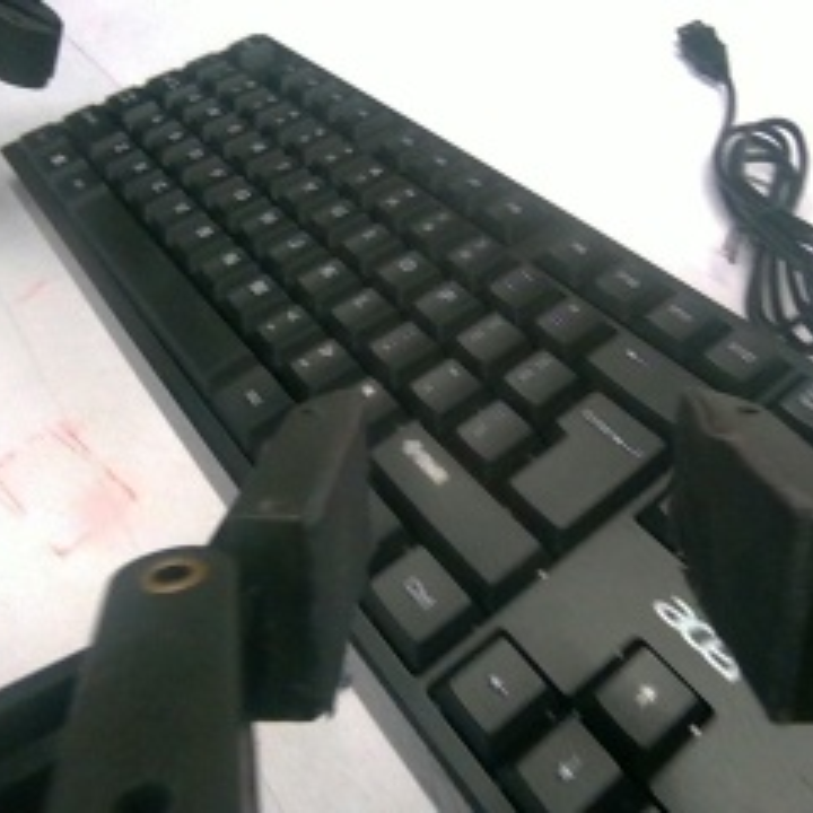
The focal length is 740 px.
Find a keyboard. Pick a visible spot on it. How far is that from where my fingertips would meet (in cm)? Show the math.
Where the fingertips would meet: at (513, 462), depth ≈ 11.2 cm
Keyboard: at (316, 255), depth ≈ 22.4 cm
Ahead = object depth - fingertip depth = 22.4 - 11.2 = 11.2 cm
Right of the fingertips ≈ -5.1 cm
Down from the fingertips ≈ -5.4 cm
Straight-line distance = √(ahead² + right² + down²) = √(11.2² + (-5.1)² + (-5.4)²) = 13.4 cm
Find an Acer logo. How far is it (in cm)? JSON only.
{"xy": [679, 618], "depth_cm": 14.4}
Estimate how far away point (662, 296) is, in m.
0.197
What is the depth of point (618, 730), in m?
0.129
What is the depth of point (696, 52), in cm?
32.0
